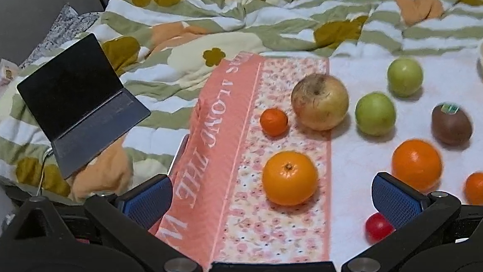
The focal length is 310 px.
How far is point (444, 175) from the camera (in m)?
0.318
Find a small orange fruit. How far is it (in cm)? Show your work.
Position in the image: (289, 179)
Edge pixels: (262, 178), (318, 178)
Size in the image = 318 - 262 = 56 px
Physical size ≈ 5.7 cm
Distance = focal length * physical size / size in the image = 310 * 5.7 / 56 = 31.6 cm
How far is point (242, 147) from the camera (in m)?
0.397
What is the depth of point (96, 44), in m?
0.824
